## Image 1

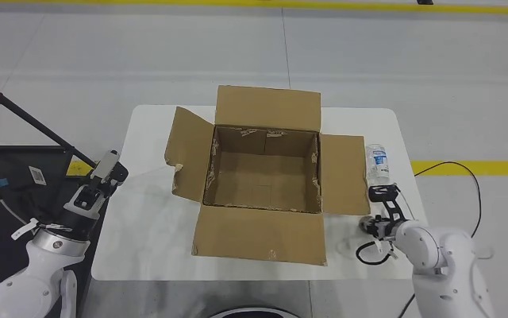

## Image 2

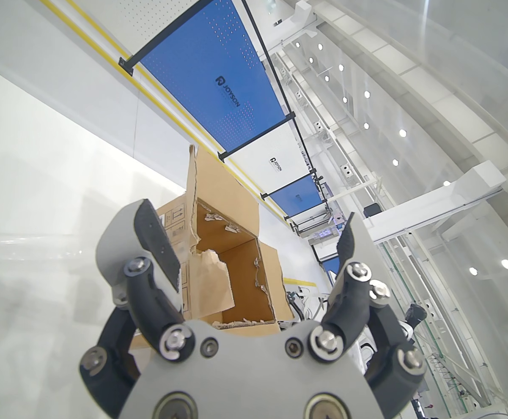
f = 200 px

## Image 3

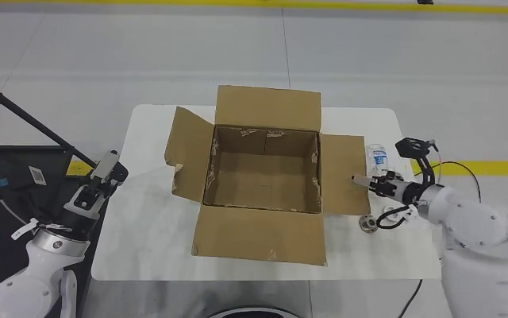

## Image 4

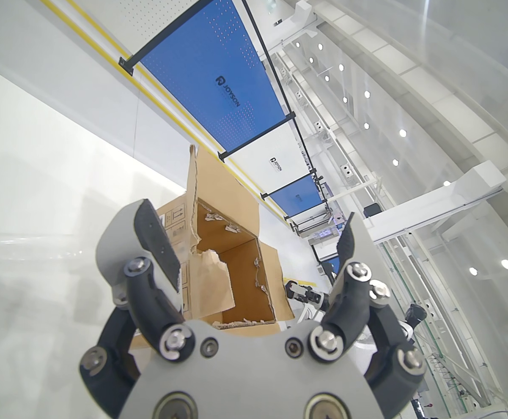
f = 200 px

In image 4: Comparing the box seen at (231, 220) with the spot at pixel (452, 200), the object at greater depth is the spot at pixel (452, 200).
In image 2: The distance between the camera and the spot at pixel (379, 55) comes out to 7.12 m.
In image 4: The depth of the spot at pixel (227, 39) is 1.72 m.
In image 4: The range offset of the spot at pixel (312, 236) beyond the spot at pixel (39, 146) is 6.44 m.
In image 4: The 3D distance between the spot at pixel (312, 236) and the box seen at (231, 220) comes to 6.63 m.
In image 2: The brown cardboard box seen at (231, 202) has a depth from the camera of 0.52 m.
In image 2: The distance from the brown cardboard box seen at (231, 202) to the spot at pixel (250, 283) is 0.24 m.
